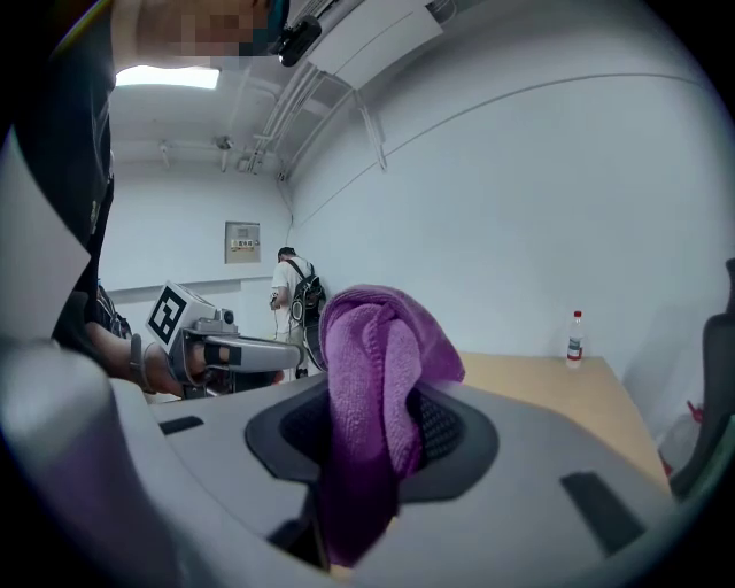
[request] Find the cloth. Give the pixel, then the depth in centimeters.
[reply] [366, 368], 8.4 cm
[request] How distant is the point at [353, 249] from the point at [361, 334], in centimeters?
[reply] 144.4 cm
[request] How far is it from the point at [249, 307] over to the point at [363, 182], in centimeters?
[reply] 201.0 cm
